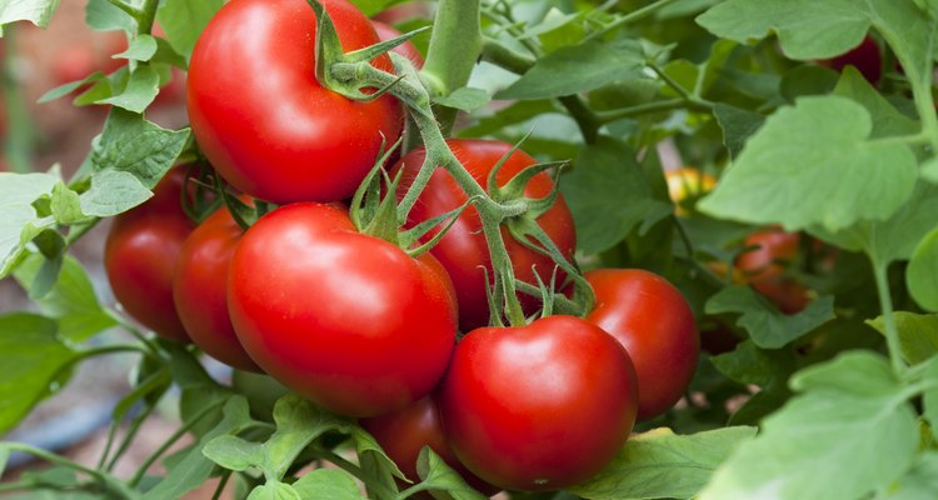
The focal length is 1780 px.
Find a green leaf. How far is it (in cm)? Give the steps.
Location: (816, 171)
Endpoints: (698, 204), (913, 156)
Size in the image = √((913 - 698)² + (204 - 156)²) = 220 px
True size ≈ 6.3 cm
Distance from the camera = focal length · true size / size in the image = 1780 · 6.3 / 220 = 51.0 cm
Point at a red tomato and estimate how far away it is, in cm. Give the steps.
Location: (340, 310)
Endpoints: (238, 245), (440, 375)
Size in the image = √((440 - 238)² + (375 - 245)²) = 240 px
True size ≈ 8.1 cm
Distance from the camera = focal length · true size / size in the image = 1780 · 8.1 / 240 = 60.1 cm
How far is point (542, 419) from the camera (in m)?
0.607
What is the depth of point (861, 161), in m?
0.512
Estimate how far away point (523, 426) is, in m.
0.608
